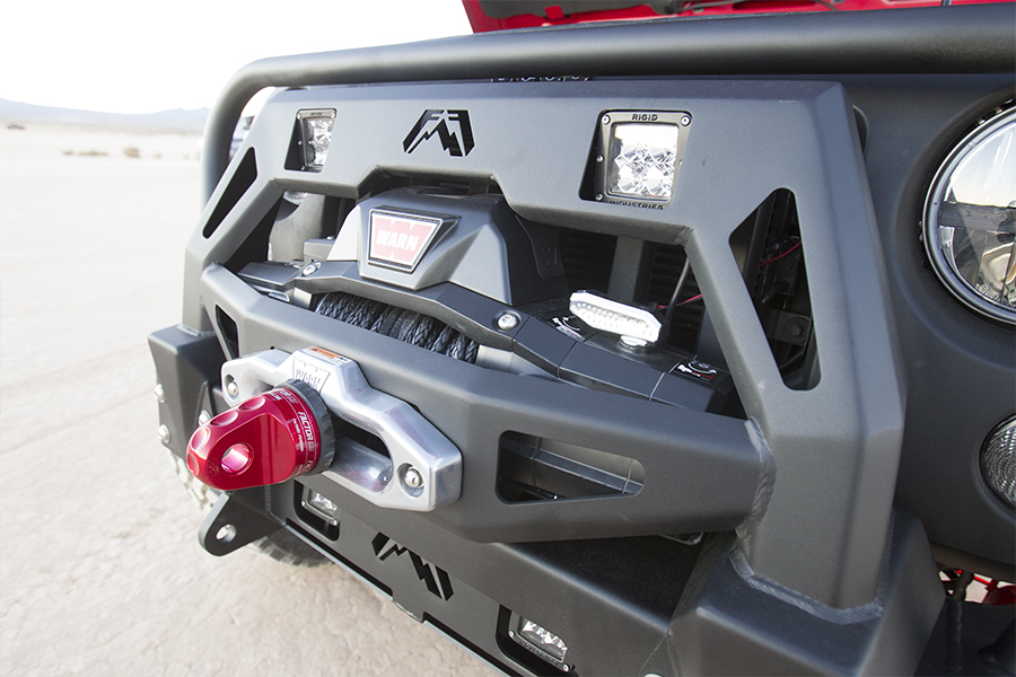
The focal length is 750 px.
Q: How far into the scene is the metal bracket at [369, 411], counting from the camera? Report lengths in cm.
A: It's roughly 68.8 centimetres from the lens.
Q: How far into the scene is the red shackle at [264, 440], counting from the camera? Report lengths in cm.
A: It's roughly 67.3 centimetres from the lens.
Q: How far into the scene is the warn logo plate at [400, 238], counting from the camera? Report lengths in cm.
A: It's roughly 77.4 centimetres from the lens.
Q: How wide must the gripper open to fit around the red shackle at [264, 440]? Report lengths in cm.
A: About 8.0 centimetres, judging by the image.
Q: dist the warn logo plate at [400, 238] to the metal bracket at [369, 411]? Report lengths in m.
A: I get 0.192 metres.
